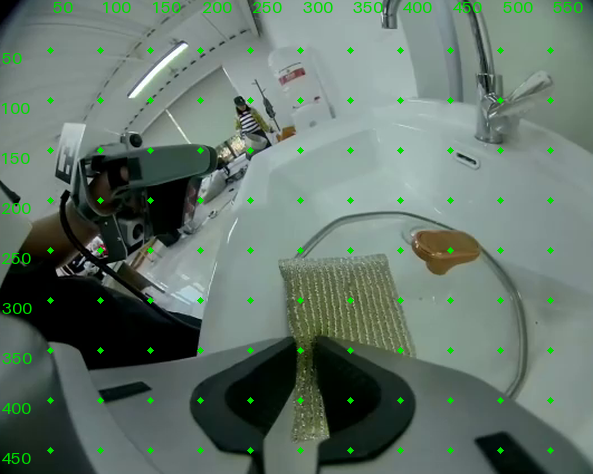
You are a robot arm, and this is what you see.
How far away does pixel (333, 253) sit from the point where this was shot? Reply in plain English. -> In this image, the depth of pixel (333, 253) is roughly 33.4 cm.
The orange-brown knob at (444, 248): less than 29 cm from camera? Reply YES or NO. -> YES
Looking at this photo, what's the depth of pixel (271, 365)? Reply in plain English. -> Looking through the camera, pixel (271, 365) is about 7.0 cm away.
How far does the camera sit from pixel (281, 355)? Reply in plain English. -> Measured from the camera, pixel (281, 355) is 8.0 cm away.
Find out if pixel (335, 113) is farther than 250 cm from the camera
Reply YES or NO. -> NO
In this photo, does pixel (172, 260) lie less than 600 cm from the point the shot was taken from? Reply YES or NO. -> YES
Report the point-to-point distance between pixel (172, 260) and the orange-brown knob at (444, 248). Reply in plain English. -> The distance of pixel (172, 260) from the orange-brown knob at (444, 248) is about 347.8 cm.
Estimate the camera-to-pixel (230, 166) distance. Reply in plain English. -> The estimated depth of pixel (230, 166) from the camera is 433.5 cm.
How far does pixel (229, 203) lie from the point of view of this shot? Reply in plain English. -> In this image, the depth of pixel (229, 203) is roughly 314.8 cm.
